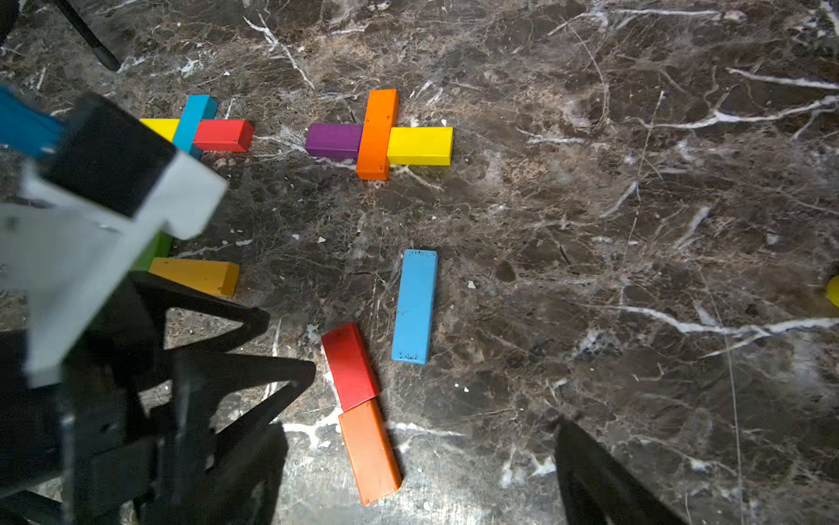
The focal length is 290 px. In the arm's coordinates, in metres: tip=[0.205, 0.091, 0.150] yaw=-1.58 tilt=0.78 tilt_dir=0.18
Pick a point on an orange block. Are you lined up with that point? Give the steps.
Orange block: at (365, 440)
Spot straight below the gripper: (449, 395)
Error right in the picture ~ -0.063 m
Error up in the picture ~ -0.030 m
Picture right, in the arm's axes = (cos(yaw), sin(yaw)) = (cos(-1.58), sin(-1.58)) = (-0.009, -1.000)
Picture up, in the arm's axes = (-sin(yaw), cos(yaw)) = (1.000, -0.009)
Move = error right * picture right + error up * picture up = -0.063 * (-0.009, -1.000) + (-0.030) * (1.000, -0.009) = (-0.029, 0.063) m
Target = tip + move = (0.205, 0.091) + (-0.029, 0.063) = (0.176, 0.154) m
Length of the move = sqrt((-0.029)**2 + 0.063**2) = 0.069 m
Lined up (within 0.02 m)? 0.069 >= 0.02, so no
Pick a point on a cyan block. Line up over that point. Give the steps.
Cyan block: at (412, 330)
Spot straight below the gripper: (449, 395)
Error right in the picture ~ -0.027 m
Error up in the picture ~ 0.046 m
Picture right, in the arm's axes = (cos(yaw), sin(yaw)) = (cos(-1.58), sin(-1.58)) = (-0.009, -1.000)
Picture up, in the arm's axes = (-sin(yaw), cos(yaw)) = (1.000, -0.009)
Move = error right * picture right + error up * picture up = -0.027 * (-0.009, -1.000) + 0.046 * (1.000, -0.009) = (0.046, 0.027) m
Target = tip + move = (0.205, 0.091) + (0.046, 0.027) = (0.251, 0.118) m
Length of the move = sqrt(0.046**2 + 0.027**2) = 0.053 m
Lined up before moving (within 0.02 m)? 0.053 >= 0.02, so no
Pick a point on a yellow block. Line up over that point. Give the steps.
Yellow block: at (421, 146)
Spot straight below the gripper: (449, 395)
Error right in the picture ~ -0.021 m
Error up in the picture ~ 0.204 m
Picture right, in the arm's axes = (cos(yaw), sin(yaw)) = (cos(-1.58), sin(-1.58)) = (-0.009, -1.000)
Picture up, in the arm's axes = (-sin(yaw), cos(yaw)) = (1.000, -0.009)
Move = error right * picture right + error up * picture up = -0.021 * (-0.009, -1.000) + 0.204 * (1.000, -0.009) = (0.204, 0.019) m
Target = tip + move = (0.205, 0.091) + (0.204, 0.019) = (0.409, 0.110) m
Length of the move = sqrt(0.204**2 + 0.019**2) = 0.205 m
Lined up before moving (within 0.02 m)? 0.205 >= 0.02, so no
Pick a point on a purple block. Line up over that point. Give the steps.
Purple block: at (333, 141)
Spot straight below the gripper: (449, 395)
Error right in the picture ~ -0.110 m
Error up in the picture ~ 0.221 m
Picture right, in the arm's axes = (cos(yaw), sin(yaw)) = (cos(-1.58), sin(-1.58)) = (-0.009, -1.000)
Picture up, in the arm's axes = (-sin(yaw), cos(yaw)) = (1.000, -0.009)
Move = error right * picture right + error up * picture up = -0.110 * (-0.009, -1.000) + 0.221 * (1.000, -0.009) = (0.222, 0.108) m
Target = tip + move = (0.205, 0.091) + (0.222, 0.108) = (0.427, 0.199) m
Length of the move = sqrt(0.222**2 + 0.108**2) = 0.247 m
Lined up before moving (within 0.02 m)? 0.247 >= 0.02, so no
